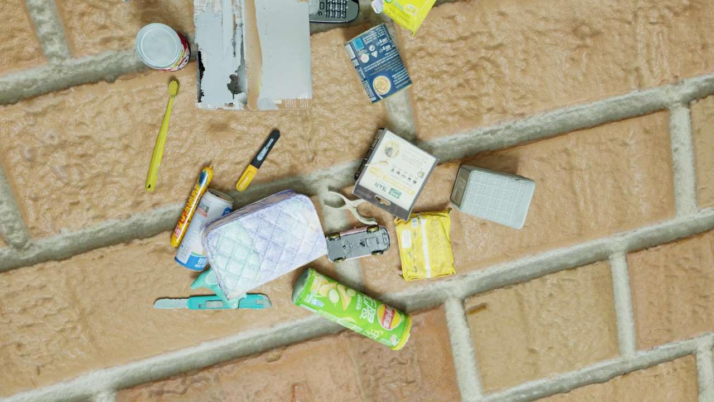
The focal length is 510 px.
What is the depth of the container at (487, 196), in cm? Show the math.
Edges: (454, 183), (529, 206)
Real size across the view ≈ 14.0 cm
Size in the image = sqrt((529 - 454)^2 + (206 - 183)^2) = 78 px
Distance = focal length * real size / size in the image = 510 * 14.0 / 78 = 91.5 cm
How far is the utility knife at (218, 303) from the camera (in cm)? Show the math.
Edges: (154, 303), (270, 301)
Real size across the view ≈ 21.0 cm
Size in the image = sqrt((270 - 154)^2 + (303 - 301)^2) = 116 px
Distance = focal length * real size / size in the image = 510 * 21.0 / 116 = 92.3 cm
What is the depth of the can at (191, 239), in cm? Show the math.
Edges: (222, 192), (187, 268)
Real size across the view ≈ 14.3 cm
Size in the image = sqrt((222 - 187)^2 + (268 - 192)^2) = 84 px
Distance = focal length * real size / size in the image = 510 * 14.3 / 84 = 86.8 cm
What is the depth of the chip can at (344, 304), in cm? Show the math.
Edges: (296, 282), (409, 337)
Real size across the view ≈ 22.8 cm
Size in the image = sqrt((409 - 296)^2 + (337 - 282)^2) = 126 px
Distance = focal length * real size / size in the image = 510 * 22.8 / 126 = 92.3 cm
